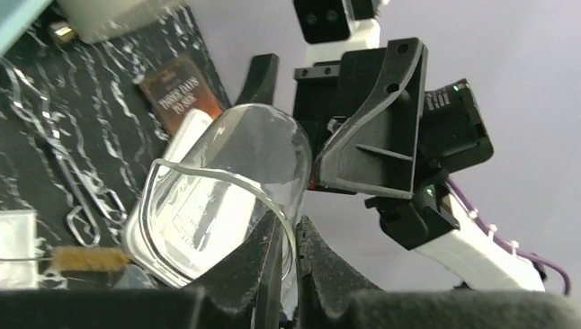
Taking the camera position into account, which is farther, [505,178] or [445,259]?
[505,178]

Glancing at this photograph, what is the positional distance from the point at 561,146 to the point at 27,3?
31.06 inches

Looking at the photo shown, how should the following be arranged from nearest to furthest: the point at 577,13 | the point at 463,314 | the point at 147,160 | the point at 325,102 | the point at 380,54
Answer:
the point at 463,314, the point at 380,54, the point at 325,102, the point at 147,160, the point at 577,13

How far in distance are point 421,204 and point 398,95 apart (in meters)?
0.15

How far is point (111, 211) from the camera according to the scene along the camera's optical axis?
0.49m

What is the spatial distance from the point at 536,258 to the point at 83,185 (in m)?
0.57

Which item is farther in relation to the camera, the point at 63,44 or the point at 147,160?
the point at 147,160

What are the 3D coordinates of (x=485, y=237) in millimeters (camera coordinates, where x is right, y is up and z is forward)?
(207, -78, 409)

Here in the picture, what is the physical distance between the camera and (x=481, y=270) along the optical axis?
414 millimetres

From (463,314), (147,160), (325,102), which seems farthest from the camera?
(147,160)

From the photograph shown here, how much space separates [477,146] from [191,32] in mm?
617

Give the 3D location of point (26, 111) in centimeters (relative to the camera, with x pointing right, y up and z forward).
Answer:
(-28.9, 5.8, 42.4)

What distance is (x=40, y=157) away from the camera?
0.43 m

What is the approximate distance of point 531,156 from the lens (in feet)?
2.30

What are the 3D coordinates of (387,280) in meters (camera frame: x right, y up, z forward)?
(0.222, -0.265, 0.885)

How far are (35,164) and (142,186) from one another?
14.7cm

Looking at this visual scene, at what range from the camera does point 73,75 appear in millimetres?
496

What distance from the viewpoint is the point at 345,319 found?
35 millimetres

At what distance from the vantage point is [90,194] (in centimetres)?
46.8

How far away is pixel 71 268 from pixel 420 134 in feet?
1.23

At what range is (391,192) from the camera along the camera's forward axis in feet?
0.73

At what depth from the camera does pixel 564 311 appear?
3.3 centimetres

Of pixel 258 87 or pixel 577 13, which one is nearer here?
pixel 258 87
